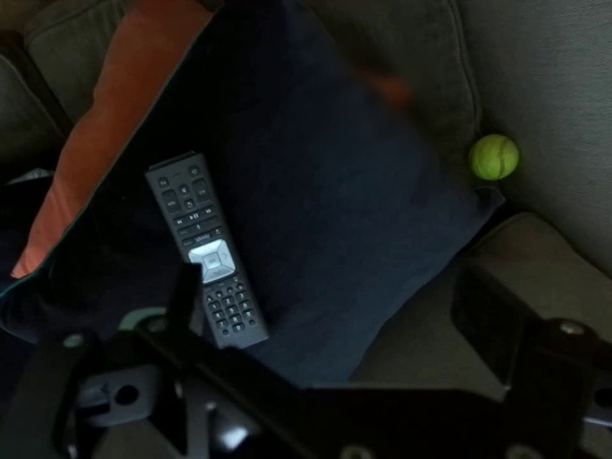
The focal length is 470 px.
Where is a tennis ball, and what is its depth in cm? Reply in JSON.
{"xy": [493, 152], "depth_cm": 63.8}
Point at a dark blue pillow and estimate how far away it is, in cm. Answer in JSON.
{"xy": [352, 214], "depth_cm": 44.3}
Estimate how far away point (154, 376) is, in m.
0.111
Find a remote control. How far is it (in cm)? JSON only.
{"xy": [179, 179], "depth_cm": 37.8}
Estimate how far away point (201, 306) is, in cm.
15.1
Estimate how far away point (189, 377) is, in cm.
9.3
